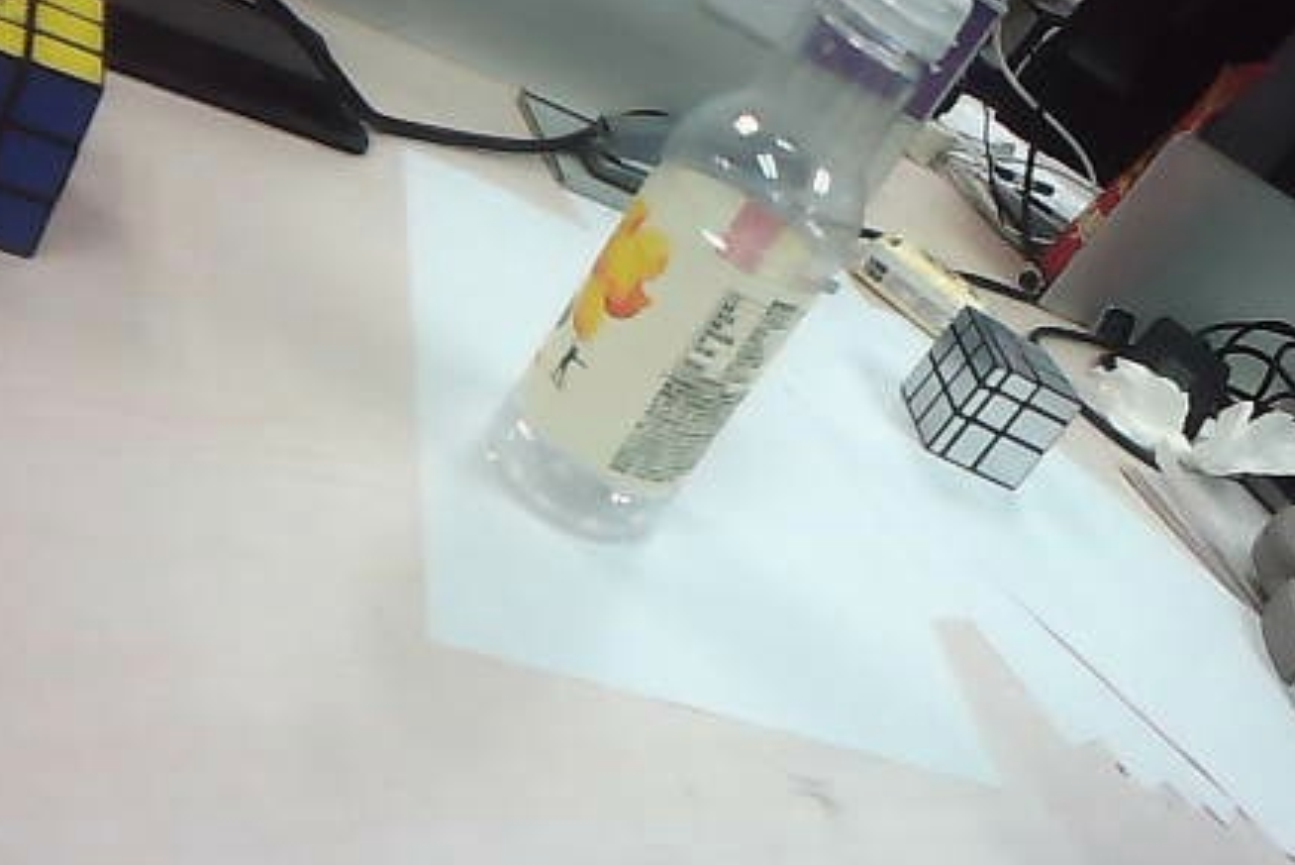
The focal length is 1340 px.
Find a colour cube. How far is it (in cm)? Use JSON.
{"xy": [987, 399], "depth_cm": 65.1}
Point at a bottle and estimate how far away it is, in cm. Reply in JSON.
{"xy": [738, 230], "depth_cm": 38.2}
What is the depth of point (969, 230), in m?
1.094
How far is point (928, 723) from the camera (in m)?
0.467
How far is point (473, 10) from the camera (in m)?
0.693
